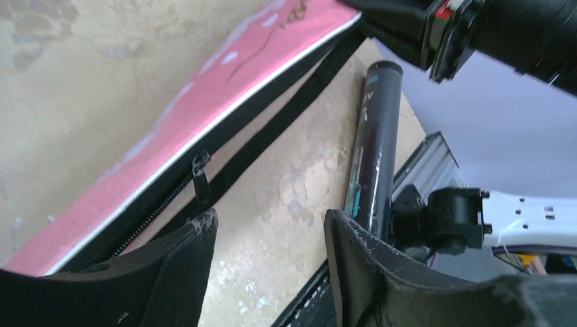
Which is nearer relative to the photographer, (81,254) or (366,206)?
(81,254)

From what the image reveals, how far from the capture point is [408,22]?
189mm

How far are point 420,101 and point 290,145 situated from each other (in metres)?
0.399

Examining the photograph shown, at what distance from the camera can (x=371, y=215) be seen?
0.401 metres

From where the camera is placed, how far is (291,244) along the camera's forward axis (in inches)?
15.18

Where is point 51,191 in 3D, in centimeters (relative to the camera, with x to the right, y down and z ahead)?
(-21.5, 2.2, 25.8)

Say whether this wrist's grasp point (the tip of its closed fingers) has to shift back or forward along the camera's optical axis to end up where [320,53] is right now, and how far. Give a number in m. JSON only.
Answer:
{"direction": "forward", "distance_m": 0.057}

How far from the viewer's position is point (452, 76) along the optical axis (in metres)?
0.225

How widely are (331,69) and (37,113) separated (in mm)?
271

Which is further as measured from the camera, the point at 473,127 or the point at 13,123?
the point at 473,127

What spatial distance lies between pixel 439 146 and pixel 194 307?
0.679m

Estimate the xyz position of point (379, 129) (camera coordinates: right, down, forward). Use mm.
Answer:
(138, -58, 465)

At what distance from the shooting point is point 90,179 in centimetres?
27.6

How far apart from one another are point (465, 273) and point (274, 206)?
457 millimetres

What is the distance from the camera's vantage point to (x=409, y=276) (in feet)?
0.240

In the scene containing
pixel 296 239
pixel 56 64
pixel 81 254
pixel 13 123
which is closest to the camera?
pixel 81 254

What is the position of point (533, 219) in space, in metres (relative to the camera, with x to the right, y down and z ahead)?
(0.284, 0.063, 0.341)

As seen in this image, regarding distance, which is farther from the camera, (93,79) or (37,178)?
(93,79)

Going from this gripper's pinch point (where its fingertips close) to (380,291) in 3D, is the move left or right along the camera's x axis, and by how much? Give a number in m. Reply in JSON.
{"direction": "right", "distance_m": 0.031}

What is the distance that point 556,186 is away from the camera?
0.583m

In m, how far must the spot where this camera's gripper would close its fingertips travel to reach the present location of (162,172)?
0.064

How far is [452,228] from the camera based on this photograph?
37.7cm

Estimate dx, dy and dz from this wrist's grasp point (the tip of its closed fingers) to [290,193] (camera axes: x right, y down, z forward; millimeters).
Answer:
(4, 12, 257)

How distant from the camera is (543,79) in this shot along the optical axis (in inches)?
6.95

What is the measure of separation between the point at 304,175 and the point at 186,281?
0.330 m

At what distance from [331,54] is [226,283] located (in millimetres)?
261

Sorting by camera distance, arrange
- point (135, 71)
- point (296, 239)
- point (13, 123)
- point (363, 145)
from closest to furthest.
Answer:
point (13, 123) → point (135, 71) → point (296, 239) → point (363, 145)
